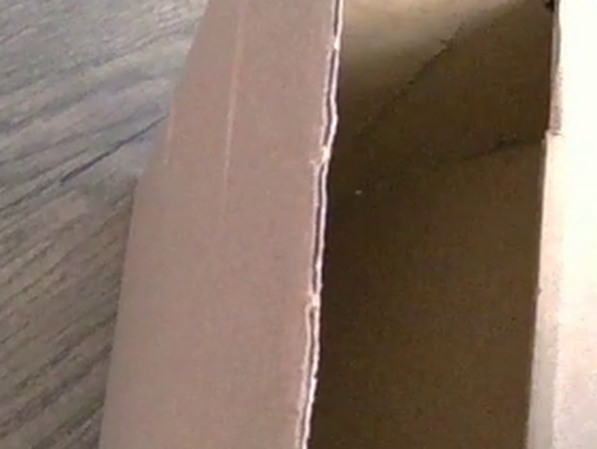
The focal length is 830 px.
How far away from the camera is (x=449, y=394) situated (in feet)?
0.68

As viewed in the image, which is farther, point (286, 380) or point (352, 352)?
point (352, 352)

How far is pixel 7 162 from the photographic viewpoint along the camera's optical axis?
29.8 cm

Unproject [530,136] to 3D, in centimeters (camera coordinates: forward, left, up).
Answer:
(20.3, -5.4, 2.0)

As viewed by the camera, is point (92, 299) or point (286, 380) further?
point (92, 299)

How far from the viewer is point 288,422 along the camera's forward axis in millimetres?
78

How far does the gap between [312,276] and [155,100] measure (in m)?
0.27

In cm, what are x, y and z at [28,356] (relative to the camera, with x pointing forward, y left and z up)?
(28.6, 9.6, -4.7)

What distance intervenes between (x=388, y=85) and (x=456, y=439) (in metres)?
0.09

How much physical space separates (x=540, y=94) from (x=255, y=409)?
13.4 cm

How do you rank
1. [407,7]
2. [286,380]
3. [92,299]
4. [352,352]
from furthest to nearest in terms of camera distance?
1. [92,299]
2. [352,352]
3. [407,7]
4. [286,380]

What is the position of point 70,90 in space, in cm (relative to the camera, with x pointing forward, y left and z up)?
(32.0, 8.8, 5.2)

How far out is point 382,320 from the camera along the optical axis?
0.794ft

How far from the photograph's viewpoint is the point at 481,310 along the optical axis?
20.4 centimetres

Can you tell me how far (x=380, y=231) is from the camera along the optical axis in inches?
9.91

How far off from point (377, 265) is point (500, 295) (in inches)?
2.17

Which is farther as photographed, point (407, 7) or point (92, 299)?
point (92, 299)

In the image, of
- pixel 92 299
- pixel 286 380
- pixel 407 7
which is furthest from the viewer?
pixel 92 299

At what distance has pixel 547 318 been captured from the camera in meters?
0.17

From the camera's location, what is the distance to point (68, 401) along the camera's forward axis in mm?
291

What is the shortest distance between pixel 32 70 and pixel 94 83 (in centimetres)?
2.5

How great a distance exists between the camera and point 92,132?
0.32 metres

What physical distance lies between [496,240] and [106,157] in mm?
173
